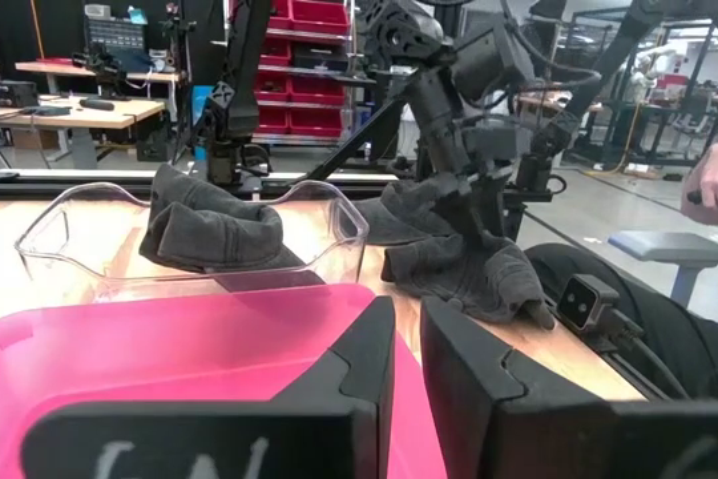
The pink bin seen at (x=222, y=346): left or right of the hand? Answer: left
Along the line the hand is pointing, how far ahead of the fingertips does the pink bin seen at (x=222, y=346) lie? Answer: 177 mm
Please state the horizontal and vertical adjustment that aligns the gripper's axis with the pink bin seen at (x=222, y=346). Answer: 120 mm left / 125 mm down
